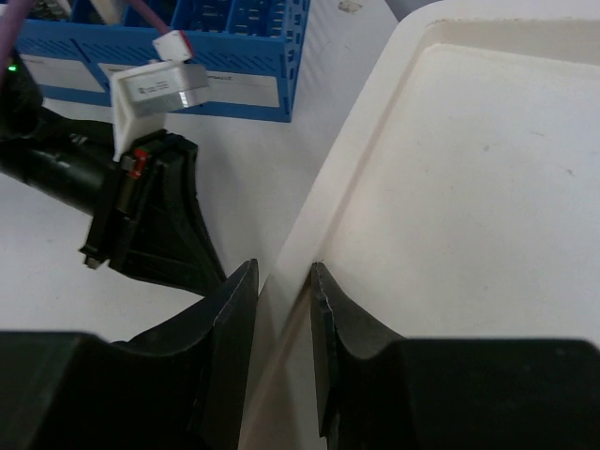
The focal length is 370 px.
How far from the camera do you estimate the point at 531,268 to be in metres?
0.150

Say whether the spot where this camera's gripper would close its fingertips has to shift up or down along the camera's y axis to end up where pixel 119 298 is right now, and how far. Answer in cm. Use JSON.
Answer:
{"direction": "down", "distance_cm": 5.5}

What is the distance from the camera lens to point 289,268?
0.150 metres

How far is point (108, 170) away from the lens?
23.2cm

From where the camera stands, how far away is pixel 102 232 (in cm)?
24.4

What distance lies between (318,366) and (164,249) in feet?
0.624

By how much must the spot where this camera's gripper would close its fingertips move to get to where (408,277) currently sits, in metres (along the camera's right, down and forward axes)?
(0.052, 0.004, 0.007)

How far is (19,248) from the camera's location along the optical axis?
0.404 meters

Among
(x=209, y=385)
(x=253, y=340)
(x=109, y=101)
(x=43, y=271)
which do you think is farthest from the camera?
(x=109, y=101)

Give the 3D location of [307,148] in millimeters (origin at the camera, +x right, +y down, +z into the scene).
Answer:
(8, -96, 429)

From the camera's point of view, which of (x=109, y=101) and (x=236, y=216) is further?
(x=109, y=101)

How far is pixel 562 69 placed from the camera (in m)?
0.175

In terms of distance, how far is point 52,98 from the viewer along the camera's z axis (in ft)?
1.513

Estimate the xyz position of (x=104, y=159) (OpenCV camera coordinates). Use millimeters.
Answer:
(-129, -47, 240)

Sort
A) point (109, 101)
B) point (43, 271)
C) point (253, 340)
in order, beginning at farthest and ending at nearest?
1. point (109, 101)
2. point (43, 271)
3. point (253, 340)

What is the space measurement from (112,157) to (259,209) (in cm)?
18.7

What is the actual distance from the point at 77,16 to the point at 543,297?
0.439m

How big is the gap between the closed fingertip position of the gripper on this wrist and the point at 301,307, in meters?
0.017

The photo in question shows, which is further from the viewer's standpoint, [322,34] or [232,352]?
[322,34]

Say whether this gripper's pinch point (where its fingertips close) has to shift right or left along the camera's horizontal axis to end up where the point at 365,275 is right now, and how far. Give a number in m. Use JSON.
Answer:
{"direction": "right", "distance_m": 0.034}

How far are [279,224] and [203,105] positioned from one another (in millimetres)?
170

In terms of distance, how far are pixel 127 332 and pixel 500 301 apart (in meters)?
0.351

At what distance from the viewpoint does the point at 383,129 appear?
179 mm

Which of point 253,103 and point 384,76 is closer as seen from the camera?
point 384,76

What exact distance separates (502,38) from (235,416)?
203 mm

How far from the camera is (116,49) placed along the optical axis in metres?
0.356

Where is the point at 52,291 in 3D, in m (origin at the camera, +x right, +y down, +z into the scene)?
(-0.265, 0.065, 0.389)
